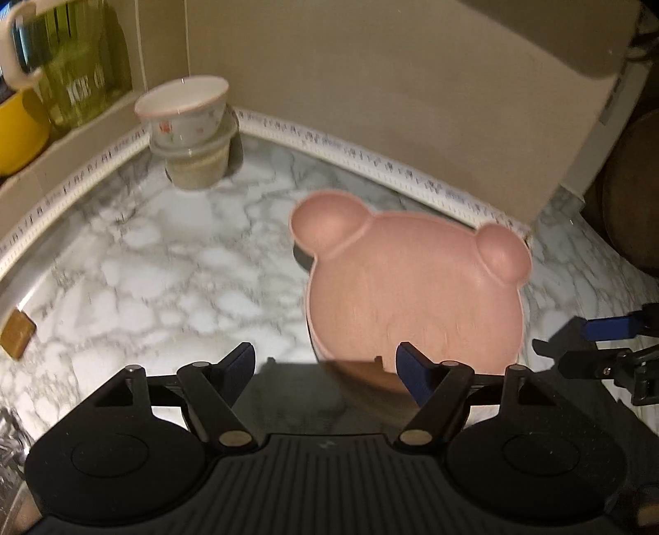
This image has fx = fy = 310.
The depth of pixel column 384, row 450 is 5.5 cm.
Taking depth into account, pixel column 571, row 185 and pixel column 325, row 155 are 45.3 cm apart.
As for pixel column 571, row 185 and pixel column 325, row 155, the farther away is pixel column 571, row 185.
